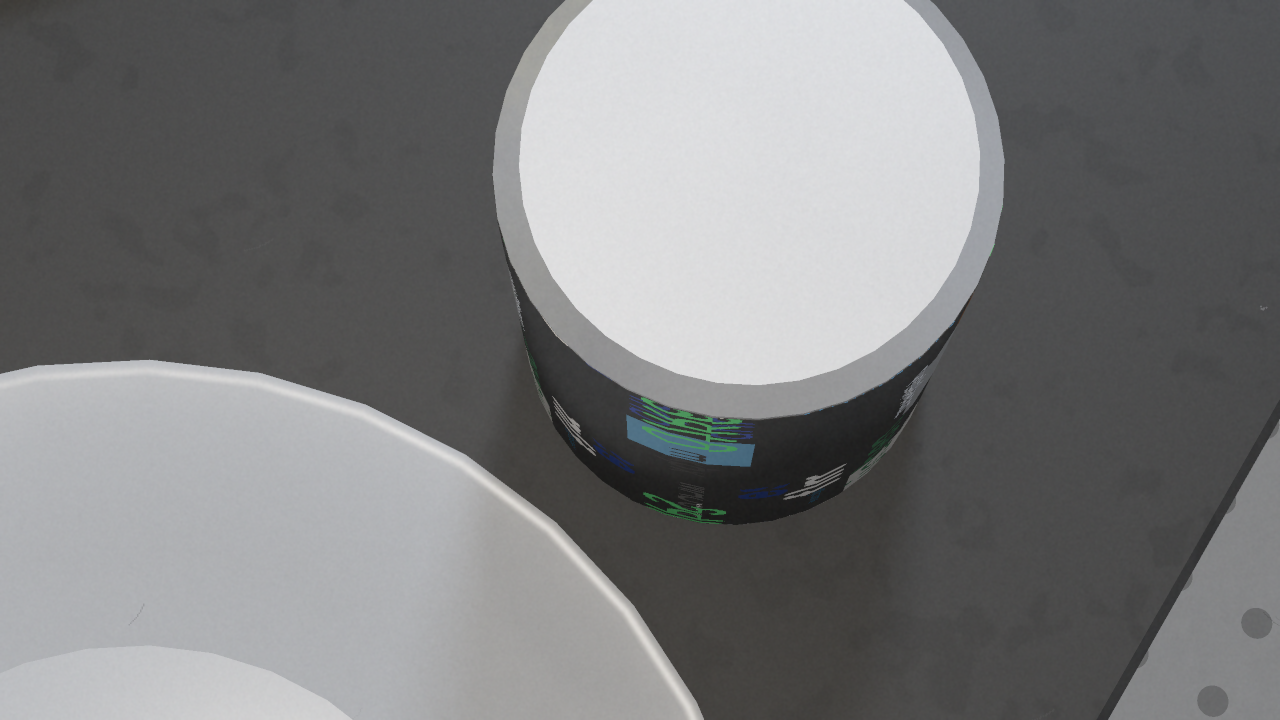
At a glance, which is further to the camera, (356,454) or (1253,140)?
(1253,140)

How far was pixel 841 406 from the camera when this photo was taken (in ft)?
1.217

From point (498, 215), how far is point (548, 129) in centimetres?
1.4

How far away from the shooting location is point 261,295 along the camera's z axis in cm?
48.1

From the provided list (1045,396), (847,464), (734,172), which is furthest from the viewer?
(1045,396)

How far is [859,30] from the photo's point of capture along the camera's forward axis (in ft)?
1.231

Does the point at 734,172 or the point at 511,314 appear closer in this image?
the point at 734,172

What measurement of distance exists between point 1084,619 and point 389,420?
13.0 cm

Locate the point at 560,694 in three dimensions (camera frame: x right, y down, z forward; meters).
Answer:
(-0.014, 0.058, 0.449)

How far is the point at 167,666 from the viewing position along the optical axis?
46.2 centimetres

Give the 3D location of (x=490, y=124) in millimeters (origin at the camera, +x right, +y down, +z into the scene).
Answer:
(-28, -44, 488)

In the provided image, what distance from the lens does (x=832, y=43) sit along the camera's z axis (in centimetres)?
37.5

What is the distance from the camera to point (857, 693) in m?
0.465

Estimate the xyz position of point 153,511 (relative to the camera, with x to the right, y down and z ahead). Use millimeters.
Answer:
(-86, 27, 459)

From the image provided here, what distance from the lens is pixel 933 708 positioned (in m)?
0.464

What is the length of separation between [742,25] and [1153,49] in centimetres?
14.1

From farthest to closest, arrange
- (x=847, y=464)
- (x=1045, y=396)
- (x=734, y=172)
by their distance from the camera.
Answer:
(x=1045, y=396) → (x=847, y=464) → (x=734, y=172)

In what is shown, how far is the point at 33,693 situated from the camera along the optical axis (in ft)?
1.514

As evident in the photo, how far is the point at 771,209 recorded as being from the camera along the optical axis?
370 millimetres

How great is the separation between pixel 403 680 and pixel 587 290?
11.7 cm

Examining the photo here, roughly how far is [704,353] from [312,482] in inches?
4.50

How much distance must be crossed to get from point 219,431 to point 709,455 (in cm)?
10.2
